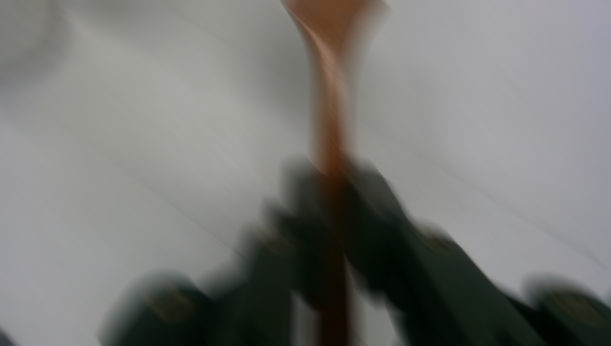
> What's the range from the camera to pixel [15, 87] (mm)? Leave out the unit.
187
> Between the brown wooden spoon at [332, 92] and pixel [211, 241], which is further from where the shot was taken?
pixel [211, 241]
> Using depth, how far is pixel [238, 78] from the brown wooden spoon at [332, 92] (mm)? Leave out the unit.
89
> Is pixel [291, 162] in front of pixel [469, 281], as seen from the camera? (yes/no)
no
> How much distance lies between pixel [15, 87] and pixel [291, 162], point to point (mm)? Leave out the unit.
175
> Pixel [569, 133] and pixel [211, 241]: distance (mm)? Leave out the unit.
191
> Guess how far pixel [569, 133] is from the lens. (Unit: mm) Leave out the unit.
155
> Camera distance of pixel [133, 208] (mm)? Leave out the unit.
171
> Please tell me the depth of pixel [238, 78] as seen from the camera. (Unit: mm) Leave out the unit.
175
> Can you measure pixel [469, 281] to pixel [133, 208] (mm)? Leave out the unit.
169
